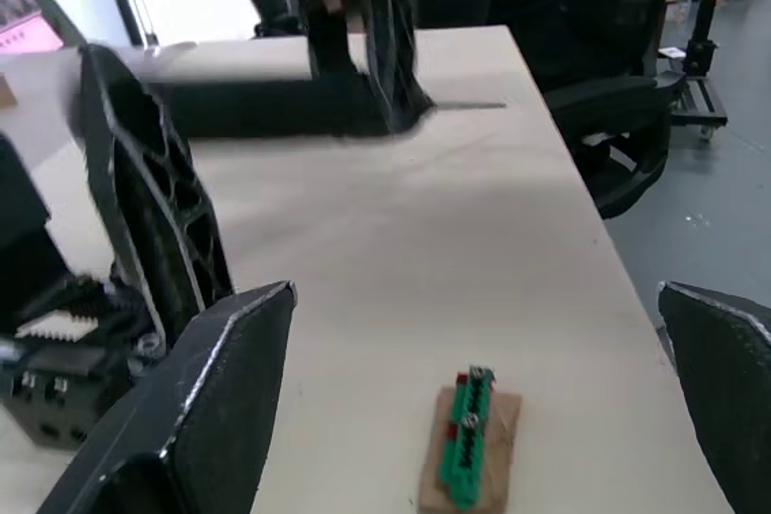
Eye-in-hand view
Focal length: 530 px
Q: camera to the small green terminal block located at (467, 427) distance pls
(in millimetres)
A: ~176 millimetres.
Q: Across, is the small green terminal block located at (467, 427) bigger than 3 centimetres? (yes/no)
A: No.
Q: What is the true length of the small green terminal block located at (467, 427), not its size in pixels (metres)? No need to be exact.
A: ~0.05 metres.
